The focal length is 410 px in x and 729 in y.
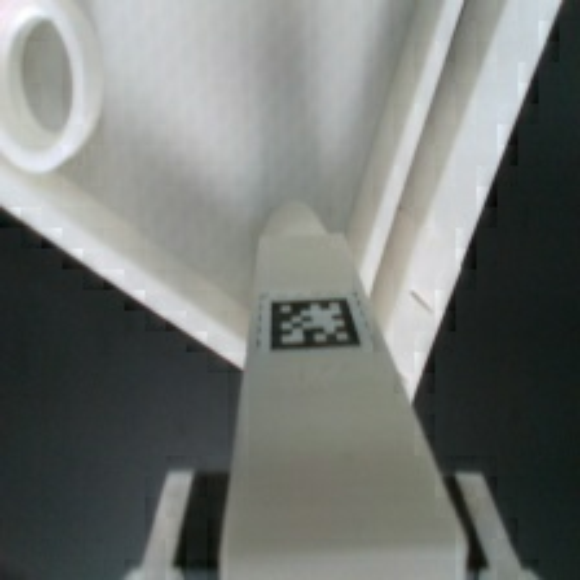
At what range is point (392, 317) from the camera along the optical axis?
16.6 centimetres

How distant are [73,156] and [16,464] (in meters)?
0.08

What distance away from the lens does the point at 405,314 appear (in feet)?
0.54

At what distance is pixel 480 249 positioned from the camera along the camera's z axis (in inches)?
7.87

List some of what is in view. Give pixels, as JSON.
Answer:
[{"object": "leg", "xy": [324, 415]}]

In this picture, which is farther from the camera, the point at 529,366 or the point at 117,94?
the point at 529,366

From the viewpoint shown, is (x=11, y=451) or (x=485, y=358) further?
(x=485, y=358)

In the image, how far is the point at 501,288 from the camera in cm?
20.6

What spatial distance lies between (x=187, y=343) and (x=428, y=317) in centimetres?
10.4

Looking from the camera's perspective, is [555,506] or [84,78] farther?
[555,506]

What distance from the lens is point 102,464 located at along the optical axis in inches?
7.29

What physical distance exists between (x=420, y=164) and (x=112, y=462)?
0.504ft

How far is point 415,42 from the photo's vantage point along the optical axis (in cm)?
16.4

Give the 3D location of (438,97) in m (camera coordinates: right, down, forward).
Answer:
(0.059, -0.043, 0.167)

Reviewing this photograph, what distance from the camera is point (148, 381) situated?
18.3cm

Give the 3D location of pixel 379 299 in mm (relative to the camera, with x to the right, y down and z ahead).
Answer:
(36, 3, 173)

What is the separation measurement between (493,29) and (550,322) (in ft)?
0.35

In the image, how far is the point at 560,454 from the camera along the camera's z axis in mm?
230
